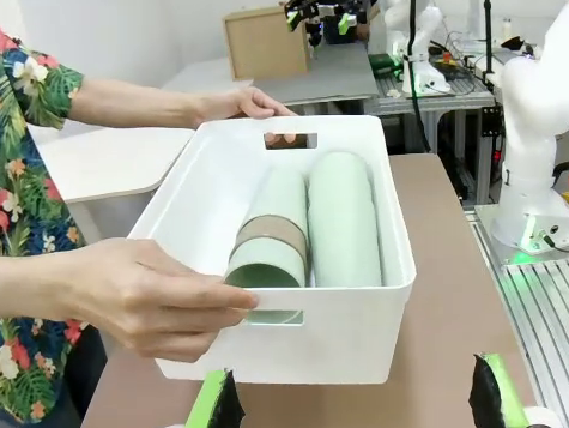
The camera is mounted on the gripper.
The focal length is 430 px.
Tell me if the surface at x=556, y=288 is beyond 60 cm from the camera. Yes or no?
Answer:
Yes.
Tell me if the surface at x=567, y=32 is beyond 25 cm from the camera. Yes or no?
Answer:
Yes.
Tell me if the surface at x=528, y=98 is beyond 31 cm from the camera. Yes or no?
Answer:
Yes.
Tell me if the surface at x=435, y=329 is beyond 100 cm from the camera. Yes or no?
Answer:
No.
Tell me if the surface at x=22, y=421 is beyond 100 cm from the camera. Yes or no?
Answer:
No.
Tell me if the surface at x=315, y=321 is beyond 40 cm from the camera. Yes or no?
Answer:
No.
